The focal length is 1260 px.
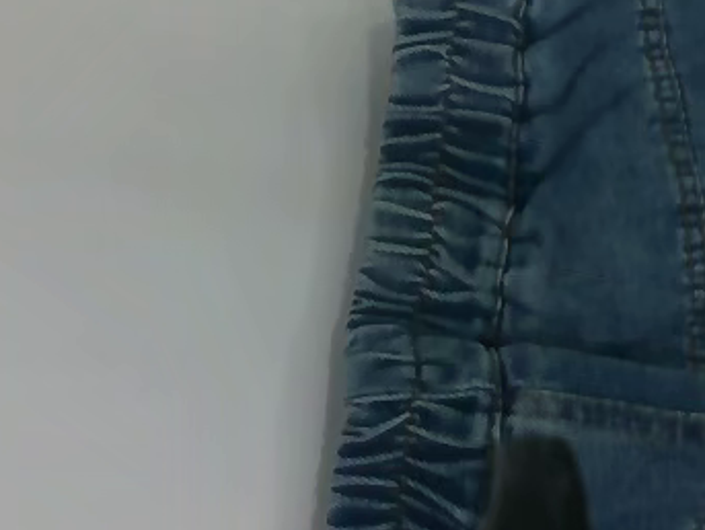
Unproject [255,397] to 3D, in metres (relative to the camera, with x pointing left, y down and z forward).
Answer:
(0.027, 0.037, 0.352)

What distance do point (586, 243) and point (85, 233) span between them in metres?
0.147

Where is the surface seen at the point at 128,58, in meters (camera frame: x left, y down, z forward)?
(0.067, -0.062, 0.384)

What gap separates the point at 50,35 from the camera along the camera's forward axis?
0.382 metres

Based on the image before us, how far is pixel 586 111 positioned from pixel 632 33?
0.036 meters

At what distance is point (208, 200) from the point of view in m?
0.372

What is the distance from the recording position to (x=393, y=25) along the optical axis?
405 millimetres

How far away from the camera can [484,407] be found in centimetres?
34.0

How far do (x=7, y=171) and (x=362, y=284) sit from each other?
10.6 cm

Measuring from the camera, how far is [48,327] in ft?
1.150

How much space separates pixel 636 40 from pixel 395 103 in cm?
9.0

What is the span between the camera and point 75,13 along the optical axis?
0.386 meters

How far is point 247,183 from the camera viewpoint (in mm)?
376

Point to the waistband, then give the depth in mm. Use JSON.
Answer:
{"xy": [434, 300], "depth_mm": 360}

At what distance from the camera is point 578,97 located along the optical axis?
396 mm
